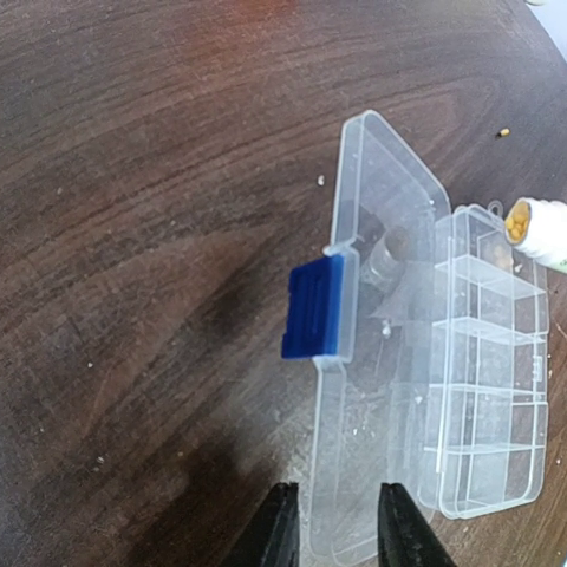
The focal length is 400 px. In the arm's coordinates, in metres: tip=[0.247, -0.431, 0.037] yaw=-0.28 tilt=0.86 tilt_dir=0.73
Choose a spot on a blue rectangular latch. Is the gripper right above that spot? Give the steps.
Blue rectangular latch: pixel (313, 307)
Where the gripper would land: (339, 501)
Gap right in the image ≈ -0.012 m
Gap up in the image ≈ 0.049 m
Image right, in the arm's axes = (cos(yaw), sin(yaw)) = (cos(-0.28), sin(-0.28)) = (0.961, -0.276)
Image up, in the arm's axes = (-sin(yaw), cos(yaw)) = (0.276, 0.961)
Move = gap right · image right + gap up · image up = -0.012 · (0.961, -0.276) + 0.049 · (0.276, 0.961) = (0.002, 0.050) m
Target = tip + move = (0.247, -0.431) + (0.002, 0.050) = (0.249, -0.381) m
Length of the move = √(0.002² + 0.050²) = 0.050 m
Lined up (within 0.02 m)? 0.050 ≥ 0.02, so no
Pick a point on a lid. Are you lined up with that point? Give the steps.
Lid: pixel (378, 236)
Where the gripper would land: (339, 501)
Gap right in the image ≈ 0.010 m
Gap up in the image ≈ 0.074 m
Image right, in the arm's axes = (cos(yaw), sin(yaw)) = (cos(-0.28), sin(-0.28)) = (0.961, -0.276)
Image up, in the arm's axes = (-sin(yaw), cos(yaw)) = (0.276, 0.961)
Move = gap right · image right + gap up · image up = 0.010 · (0.961, -0.276) + 0.074 · (0.276, 0.961) = (0.030, 0.068) m
Target = tip + move = (0.247, -0.431) + (0.030, 0.068) = (0.277, -0.363) m
Length of the move = √(0.030² + 0.068²) = 0.074 m
Lined up (within 0.02 m)? 0.074 ≥ 0.02, so no
